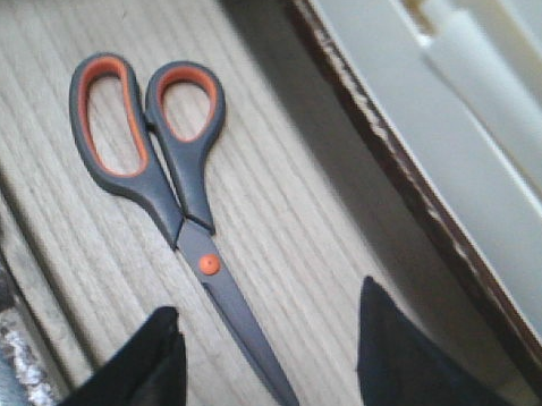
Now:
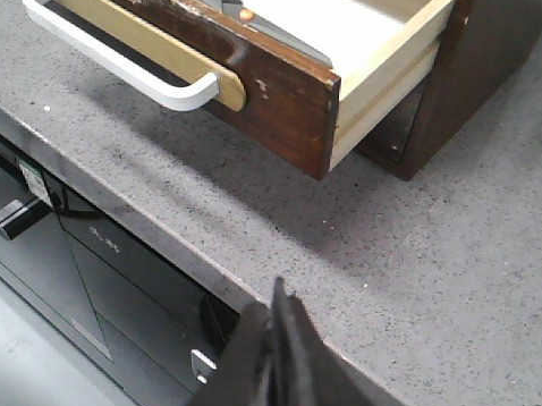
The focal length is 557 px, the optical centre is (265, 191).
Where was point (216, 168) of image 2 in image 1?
hidden
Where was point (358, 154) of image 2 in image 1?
hidden
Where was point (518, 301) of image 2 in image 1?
out of view
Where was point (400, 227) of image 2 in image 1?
out of view
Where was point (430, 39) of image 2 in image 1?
out of view
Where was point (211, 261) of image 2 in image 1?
out of view
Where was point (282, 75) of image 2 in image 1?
out of view
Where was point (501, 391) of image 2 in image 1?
out of view
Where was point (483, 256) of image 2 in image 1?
out of view
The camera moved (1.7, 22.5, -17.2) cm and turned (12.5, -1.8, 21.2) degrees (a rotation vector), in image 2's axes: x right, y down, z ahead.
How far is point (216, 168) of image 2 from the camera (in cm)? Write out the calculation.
Same point in image 1: hidden, so can't triangulate
Depth by eye ≈ 48.7 cm
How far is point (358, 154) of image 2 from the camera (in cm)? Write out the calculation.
Same point in image 1: hidden, so can't triangulate
Depth by eye ≈ 50.3 cm
